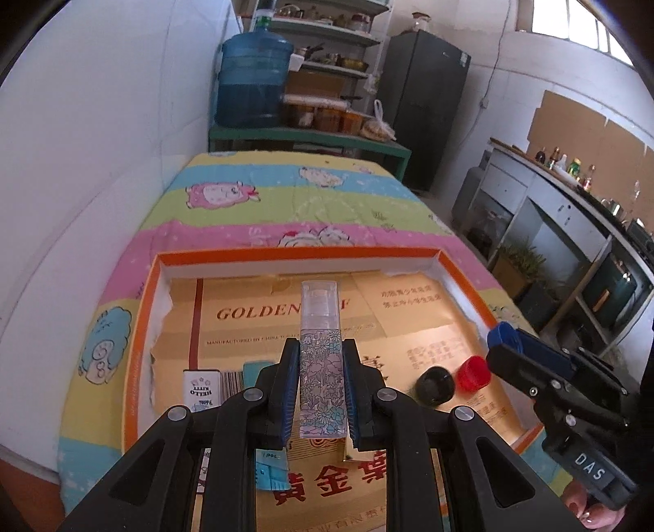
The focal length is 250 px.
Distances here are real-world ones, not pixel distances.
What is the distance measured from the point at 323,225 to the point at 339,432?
0.27 meters

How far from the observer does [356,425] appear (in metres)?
0.07

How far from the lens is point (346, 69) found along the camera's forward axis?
142.1 centimetres

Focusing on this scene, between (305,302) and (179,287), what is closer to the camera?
(305,302)

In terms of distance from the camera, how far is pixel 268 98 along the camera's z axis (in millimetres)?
746

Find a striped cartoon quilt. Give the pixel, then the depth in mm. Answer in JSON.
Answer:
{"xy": [286, 197], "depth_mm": 380}

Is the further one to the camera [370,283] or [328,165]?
[328,165]

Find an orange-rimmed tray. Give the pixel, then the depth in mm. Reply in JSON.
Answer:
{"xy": [286, 256], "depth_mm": 227}

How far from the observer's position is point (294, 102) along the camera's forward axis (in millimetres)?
794

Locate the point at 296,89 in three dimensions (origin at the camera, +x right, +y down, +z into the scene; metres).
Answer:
(-0.104, -0.771, 0.805)

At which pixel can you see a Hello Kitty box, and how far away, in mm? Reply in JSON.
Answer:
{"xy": [202, 389], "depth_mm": 130}

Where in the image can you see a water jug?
(251,78)

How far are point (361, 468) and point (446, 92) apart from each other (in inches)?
92.48

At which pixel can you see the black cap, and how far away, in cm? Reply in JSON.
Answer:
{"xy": [435, 385], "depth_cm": 16.2}

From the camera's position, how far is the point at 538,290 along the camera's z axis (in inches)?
35.62

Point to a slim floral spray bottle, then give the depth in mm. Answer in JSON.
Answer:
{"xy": [321, 368], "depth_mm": 111}

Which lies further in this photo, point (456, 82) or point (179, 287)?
point (456, 82)

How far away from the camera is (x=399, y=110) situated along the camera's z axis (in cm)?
156.4

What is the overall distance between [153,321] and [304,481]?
0.15m

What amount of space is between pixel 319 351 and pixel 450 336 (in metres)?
0.16

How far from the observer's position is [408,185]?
2.06m

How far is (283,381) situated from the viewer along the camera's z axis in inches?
3.45

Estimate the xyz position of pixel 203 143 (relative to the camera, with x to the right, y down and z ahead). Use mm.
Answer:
(-381, -442, 660)
